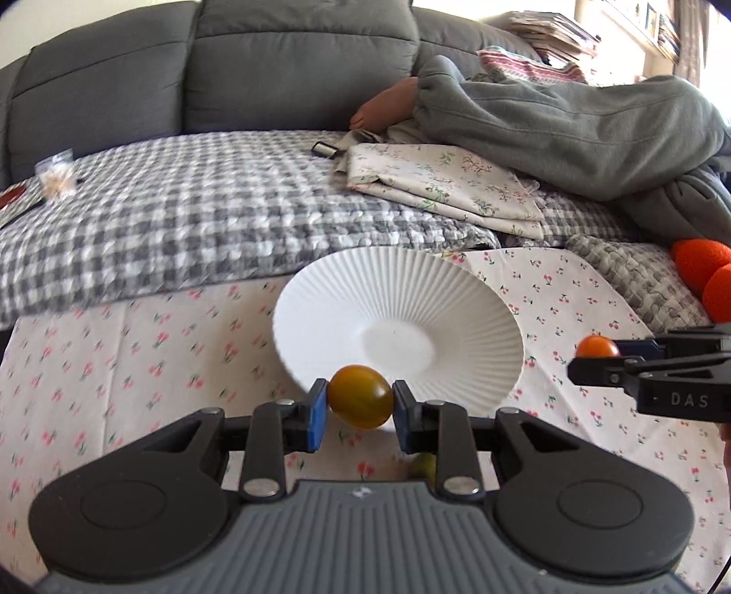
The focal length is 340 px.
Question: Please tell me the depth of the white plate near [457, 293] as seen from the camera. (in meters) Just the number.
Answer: 0.337

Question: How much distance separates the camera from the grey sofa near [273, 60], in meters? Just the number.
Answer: 0.632

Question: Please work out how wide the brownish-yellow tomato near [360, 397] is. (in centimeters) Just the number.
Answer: 3.0

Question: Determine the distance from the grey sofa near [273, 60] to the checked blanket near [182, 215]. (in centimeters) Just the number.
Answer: 55.7

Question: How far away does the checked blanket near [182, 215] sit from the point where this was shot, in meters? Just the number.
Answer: 0.349

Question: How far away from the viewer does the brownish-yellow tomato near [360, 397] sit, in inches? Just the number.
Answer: 5.4

